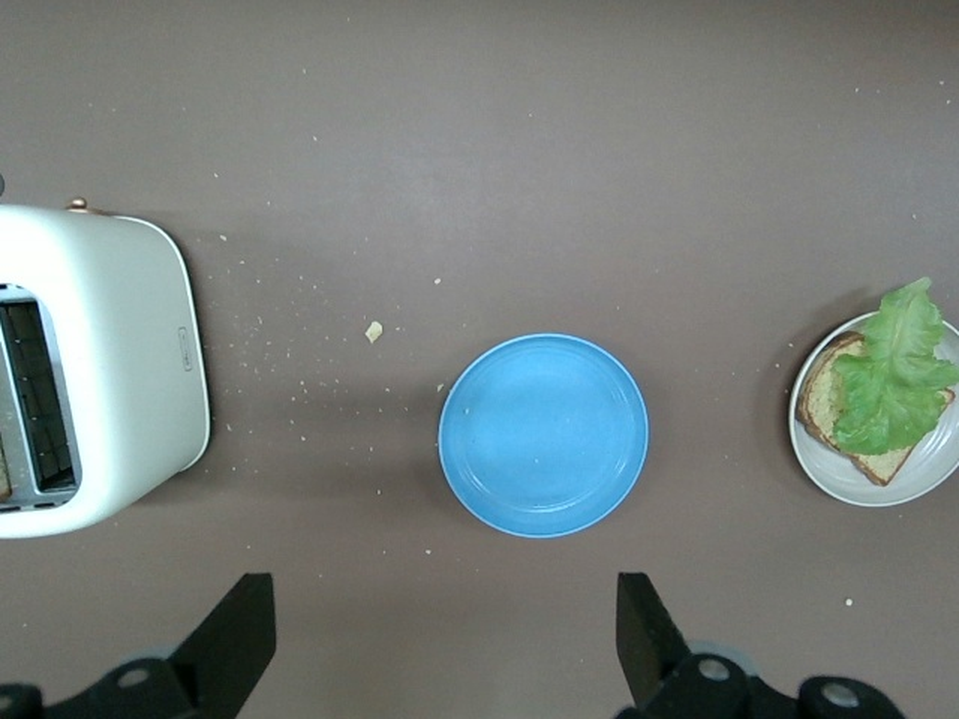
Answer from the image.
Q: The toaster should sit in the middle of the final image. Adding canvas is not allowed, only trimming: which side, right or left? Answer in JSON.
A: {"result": "right"}
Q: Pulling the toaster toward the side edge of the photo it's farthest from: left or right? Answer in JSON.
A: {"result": "right"}
